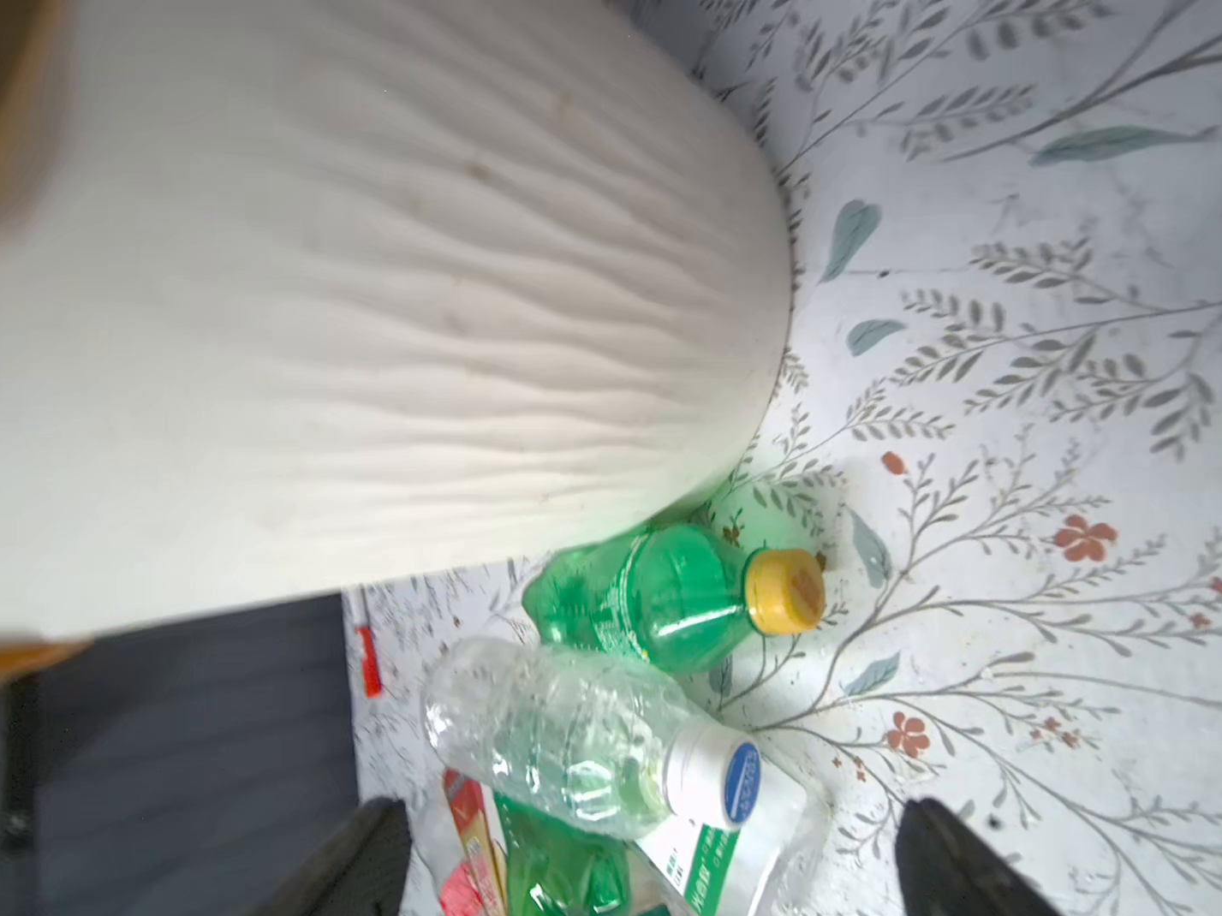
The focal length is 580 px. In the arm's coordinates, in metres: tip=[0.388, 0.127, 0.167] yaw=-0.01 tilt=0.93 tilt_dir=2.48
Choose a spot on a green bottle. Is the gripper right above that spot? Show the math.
Green bottle: at (654, 596)
Where the gripper would land: (971, 668)
Offset right in the image ≈ -0.100 m
Offset up in the image ≈ 0.020 m
Image right, in the arm's axes = (cos(yaw), sin(yaw)) = (cos(-0.01), sin(-0.01)) = (1.000, -0.010)
Image up, in the arm's axes = (-sin(yaw), cos(yaw)) = (0.010, 1.000)
Move = offset right × image right + offset up × image up = -0.100 × (1.000, -0.010) + 0.020 × (0.010, 1.000) = (-0.100, 0.021) m
Target = tip + move = (0.388, 0.127) + (-0.100, 0.021) = (0.288, 0.148) m
Length of the move = √((-0.100)² + 0.021²) = 0.102 m
Lined up (within 0.02 m)? 0.102 ≥ 0.02, so no
